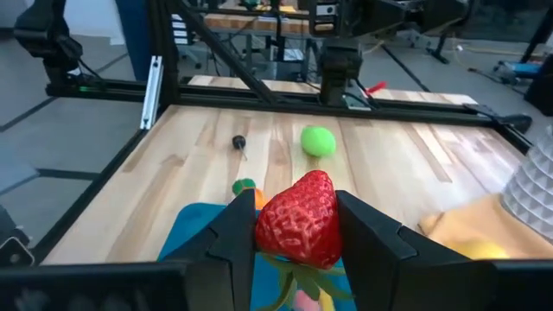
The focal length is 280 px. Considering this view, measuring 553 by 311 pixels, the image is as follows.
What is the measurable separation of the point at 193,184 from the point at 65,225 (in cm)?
16.1

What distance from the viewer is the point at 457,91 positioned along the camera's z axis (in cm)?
310.3

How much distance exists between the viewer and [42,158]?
1667 mm

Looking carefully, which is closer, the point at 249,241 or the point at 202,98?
the point at 249,241

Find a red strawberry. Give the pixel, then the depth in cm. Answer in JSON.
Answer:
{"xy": [297, 219], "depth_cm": 8.8}

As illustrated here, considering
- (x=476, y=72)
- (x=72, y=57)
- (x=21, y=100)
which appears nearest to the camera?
(x=72, y=57)

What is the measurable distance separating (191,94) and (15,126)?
6.740 feet

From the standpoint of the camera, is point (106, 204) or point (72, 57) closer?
point (106, 204)

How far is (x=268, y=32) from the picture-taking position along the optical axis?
4.967 feet

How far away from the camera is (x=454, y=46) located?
14.316 feet

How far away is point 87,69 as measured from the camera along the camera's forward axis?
0.639 metres

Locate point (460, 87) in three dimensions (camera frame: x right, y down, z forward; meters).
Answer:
(2.118, -0.765, 3.182)

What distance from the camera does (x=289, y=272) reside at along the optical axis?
10.3cm

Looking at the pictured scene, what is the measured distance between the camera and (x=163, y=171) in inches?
17.25

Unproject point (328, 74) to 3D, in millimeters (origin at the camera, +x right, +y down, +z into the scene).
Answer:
(111, -167, 587)

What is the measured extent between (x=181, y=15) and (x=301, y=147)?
1.094 ft

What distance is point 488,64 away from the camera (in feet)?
12.824

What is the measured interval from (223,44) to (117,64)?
117.33 inches
